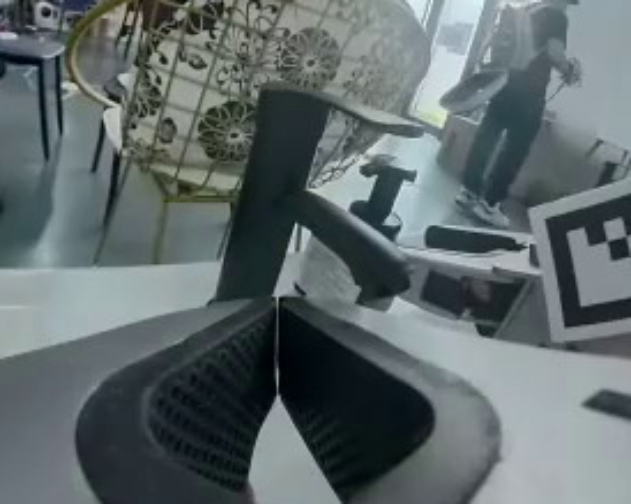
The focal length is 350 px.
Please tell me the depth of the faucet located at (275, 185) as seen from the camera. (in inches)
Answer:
About 7.8 in
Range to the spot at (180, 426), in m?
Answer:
About 0.077 m
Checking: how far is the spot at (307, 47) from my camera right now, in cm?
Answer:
About 29.6 cm
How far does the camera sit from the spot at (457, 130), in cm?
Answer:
About 309.5 cm
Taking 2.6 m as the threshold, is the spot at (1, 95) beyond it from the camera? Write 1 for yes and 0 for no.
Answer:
0
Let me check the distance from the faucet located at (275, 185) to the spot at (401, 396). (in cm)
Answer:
About 14.6 cm
